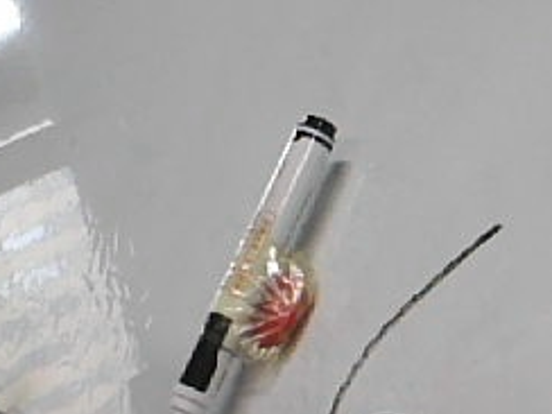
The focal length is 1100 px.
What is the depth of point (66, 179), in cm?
62.7
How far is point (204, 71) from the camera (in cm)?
53.7
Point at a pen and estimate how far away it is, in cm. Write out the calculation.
Pixel: (263, 281)
Opposite edges: (222, 284), (302, 322)
Size in the image = √((302 − 222)² + (322 − 284)²) = 89 px
True size ≈ 3.2 cm
Distance = focal length × true size / size in the image = 1100 × 3.2 / 89 = 39.6 cm
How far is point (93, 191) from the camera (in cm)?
59.0
